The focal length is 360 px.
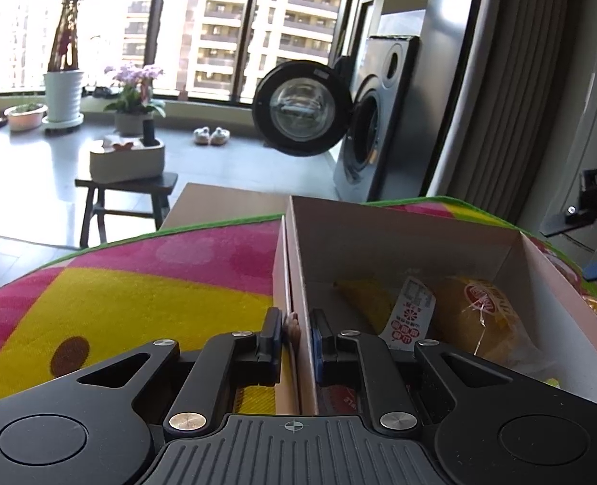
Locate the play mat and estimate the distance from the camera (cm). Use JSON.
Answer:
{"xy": [124, 298], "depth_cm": 21.1}

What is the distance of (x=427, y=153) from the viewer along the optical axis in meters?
0.99

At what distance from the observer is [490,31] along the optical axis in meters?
0.68

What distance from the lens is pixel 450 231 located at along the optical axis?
25.1cm

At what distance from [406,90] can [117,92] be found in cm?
206.1

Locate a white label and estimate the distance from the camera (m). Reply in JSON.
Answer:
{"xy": [411, 308], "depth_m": 0.209}

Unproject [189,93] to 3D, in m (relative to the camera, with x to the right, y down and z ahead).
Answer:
(-0.832, -1.131, 2.476)

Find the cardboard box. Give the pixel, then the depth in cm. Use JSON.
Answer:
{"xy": [392, 241], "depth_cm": 24.7}

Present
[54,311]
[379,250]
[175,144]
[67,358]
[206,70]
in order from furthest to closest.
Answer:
[206,70] → [175,144] → [379,250] → [54,311] → [67,358]

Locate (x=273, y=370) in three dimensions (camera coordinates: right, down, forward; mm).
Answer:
(-7, 35, 93)

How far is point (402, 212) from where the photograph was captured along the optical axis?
240 mm

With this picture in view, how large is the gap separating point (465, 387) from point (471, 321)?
0.15 metres

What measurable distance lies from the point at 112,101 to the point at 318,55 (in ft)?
5.11

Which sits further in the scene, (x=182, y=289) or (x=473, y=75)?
(x=473, y=75)

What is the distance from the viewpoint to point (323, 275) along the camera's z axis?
0.821 feet

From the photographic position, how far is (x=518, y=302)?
0.25 meters

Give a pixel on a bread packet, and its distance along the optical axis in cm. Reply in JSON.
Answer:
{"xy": [483, 317], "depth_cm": 20.1}

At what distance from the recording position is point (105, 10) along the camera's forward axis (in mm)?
1940

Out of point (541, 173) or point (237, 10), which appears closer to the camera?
point (541, 173)

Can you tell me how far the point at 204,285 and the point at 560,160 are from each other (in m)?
0.95

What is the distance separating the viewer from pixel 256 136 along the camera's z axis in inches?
98.18
